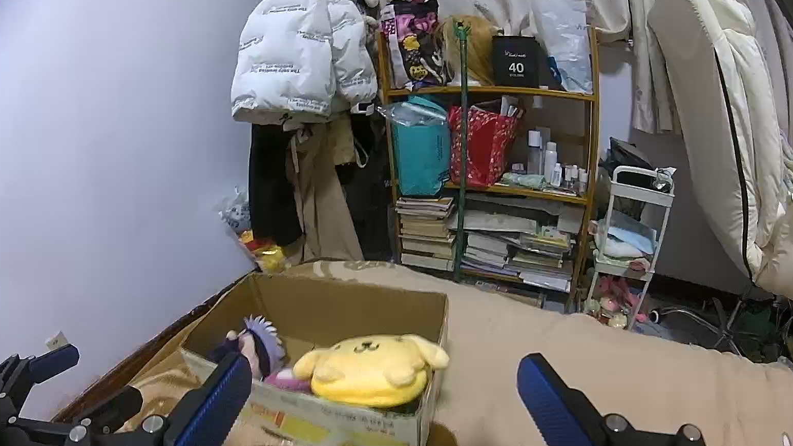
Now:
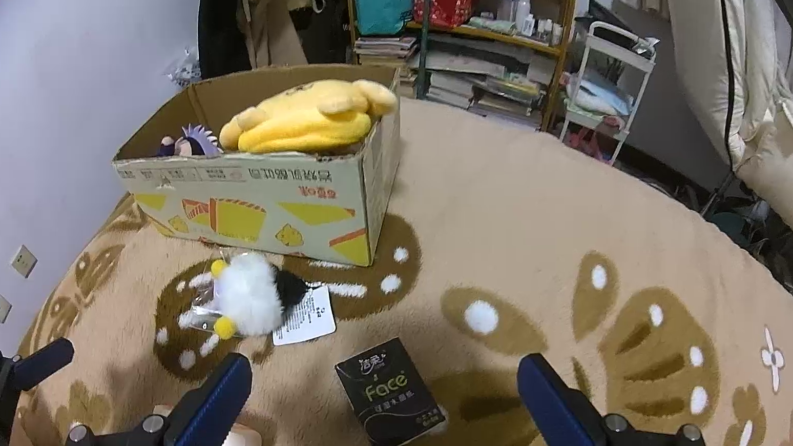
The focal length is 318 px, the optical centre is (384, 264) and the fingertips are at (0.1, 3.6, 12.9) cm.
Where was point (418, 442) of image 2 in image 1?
out of view
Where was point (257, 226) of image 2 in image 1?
[320, 436]
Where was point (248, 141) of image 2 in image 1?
[324, 391]
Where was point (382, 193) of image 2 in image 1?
[430, 412]
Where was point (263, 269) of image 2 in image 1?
out of view
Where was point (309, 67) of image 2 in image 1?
[363, 278]
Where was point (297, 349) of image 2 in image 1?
out of view
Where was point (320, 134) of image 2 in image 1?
[387, 397]
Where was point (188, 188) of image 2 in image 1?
[258, 398]
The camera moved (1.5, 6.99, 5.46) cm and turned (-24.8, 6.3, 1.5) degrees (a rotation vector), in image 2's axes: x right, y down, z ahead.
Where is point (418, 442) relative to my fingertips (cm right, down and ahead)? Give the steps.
Same point in image 1: out of view, so can't triangulate
Depth by eye ≈ 18.6 cm
Right of the camera ≈ 2.2 cm
Down from the camera ≈ 11.7 cm
From the fingertips = (right, down, depth) - fingertips = (2.2, 11.7, 18.6) - (0.1, 3.6, 12.9) = (2.1, 8.1, 5.7) cm
Would the fingertips close on that exact spot? no
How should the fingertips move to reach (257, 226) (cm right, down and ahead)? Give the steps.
Same point in image 1: (320, 436)
Lens distortion: too large to triangulate
Depth by eye ≈ 23.7 cm
Right of the camera ≈ -10.1 cm
Down from the camera ≈ -3.0 cm
From the fingertips = (right, down, depth) - fingertips = (-10.1, -3.0, 23.7) - (0.1, 3.6, 12.9) = (-10.2, -6.6, 10.8) cm
Would the fingertips close on that exact spot? no
